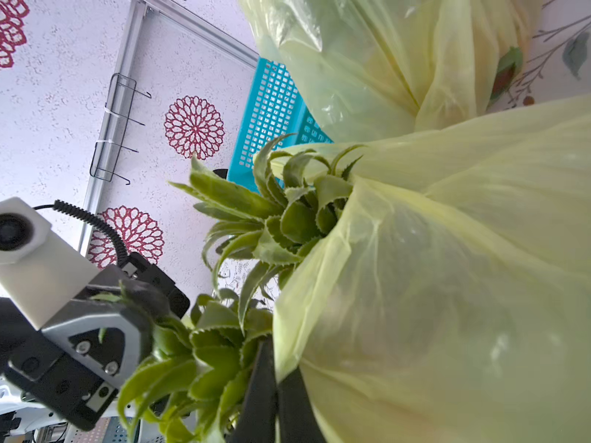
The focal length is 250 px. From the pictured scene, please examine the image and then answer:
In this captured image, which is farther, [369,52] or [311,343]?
[369,52]

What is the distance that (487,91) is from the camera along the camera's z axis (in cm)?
18.4

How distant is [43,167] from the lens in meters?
0.554

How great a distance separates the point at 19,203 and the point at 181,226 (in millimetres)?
638

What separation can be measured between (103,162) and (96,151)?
0.089 ft

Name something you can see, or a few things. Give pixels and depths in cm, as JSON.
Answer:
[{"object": "crown", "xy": [270, 222], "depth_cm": 11.6}]

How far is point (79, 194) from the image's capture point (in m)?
0.601

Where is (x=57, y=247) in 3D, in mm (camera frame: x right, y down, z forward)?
(-167, 17, 161)

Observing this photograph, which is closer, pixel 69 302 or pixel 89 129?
pixel 69 302

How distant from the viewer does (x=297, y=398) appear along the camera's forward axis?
0.068 meters

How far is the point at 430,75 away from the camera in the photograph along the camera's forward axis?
172mm

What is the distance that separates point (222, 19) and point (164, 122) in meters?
0.290

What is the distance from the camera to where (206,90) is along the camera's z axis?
2.300ft

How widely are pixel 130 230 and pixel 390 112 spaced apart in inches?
29.09

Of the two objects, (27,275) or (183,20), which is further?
(183,20)

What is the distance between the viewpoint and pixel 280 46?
0.553ft

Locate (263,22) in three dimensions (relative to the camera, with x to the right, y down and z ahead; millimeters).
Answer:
(-26, -149, 194)

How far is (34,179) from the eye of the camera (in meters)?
0.551
